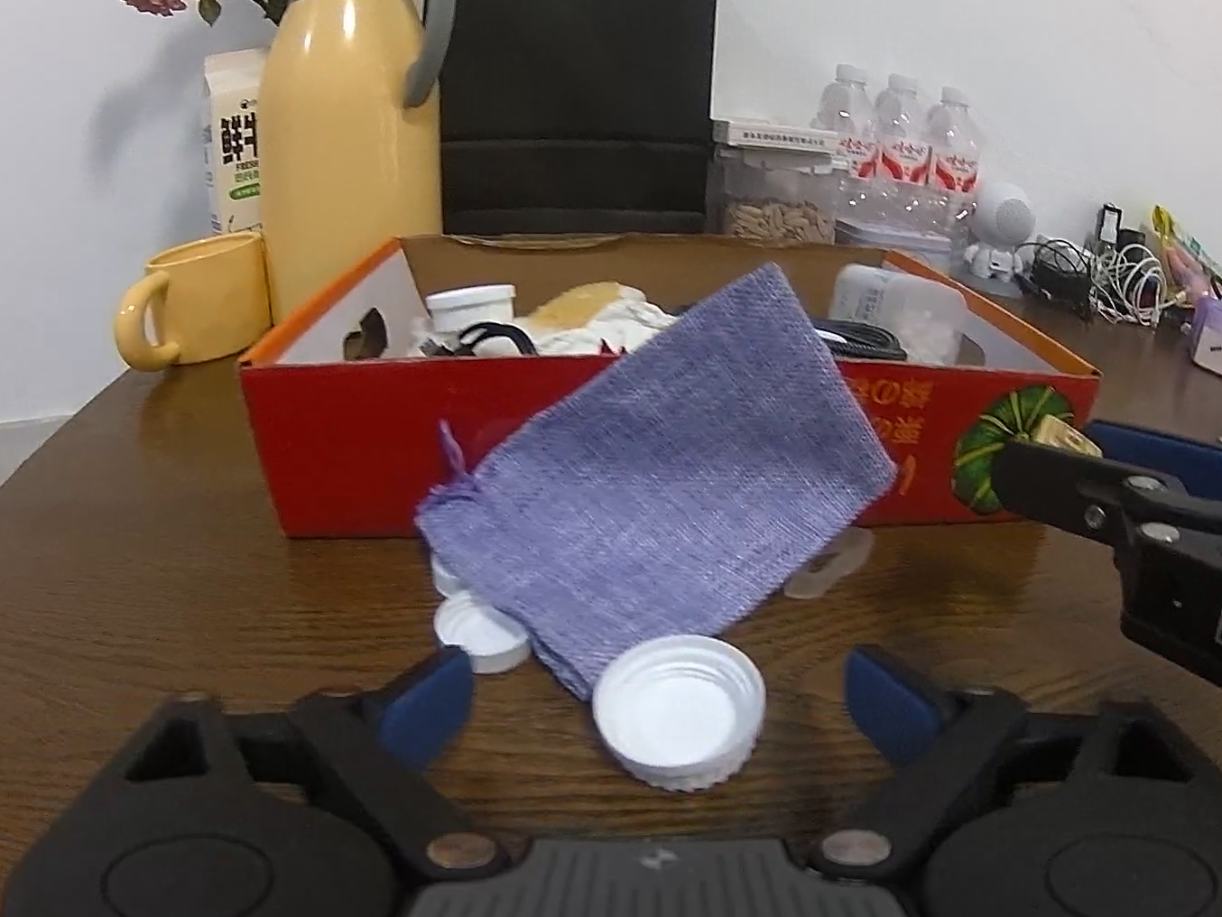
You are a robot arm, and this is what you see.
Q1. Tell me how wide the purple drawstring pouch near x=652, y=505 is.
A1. About 0.085 m, judging by the image.

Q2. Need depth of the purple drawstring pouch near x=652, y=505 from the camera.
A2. Estimated at 0.223 m.

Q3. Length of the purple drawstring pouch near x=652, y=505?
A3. Approximately 0.133 m.

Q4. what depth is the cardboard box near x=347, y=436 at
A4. 0.207 m.

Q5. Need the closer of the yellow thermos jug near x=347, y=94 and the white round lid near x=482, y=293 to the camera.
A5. The white round lid is the nearer one.

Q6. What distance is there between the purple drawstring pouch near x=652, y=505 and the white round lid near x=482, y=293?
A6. ~0.134 m

